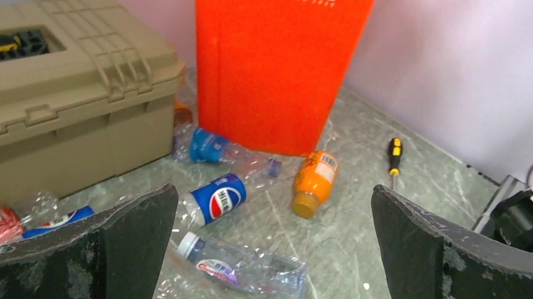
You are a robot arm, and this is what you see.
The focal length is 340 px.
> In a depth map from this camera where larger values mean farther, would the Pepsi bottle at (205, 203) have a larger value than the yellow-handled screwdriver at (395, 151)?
no
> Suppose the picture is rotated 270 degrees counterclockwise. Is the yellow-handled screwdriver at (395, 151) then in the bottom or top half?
bottom
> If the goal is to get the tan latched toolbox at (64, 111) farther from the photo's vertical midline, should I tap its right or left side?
right
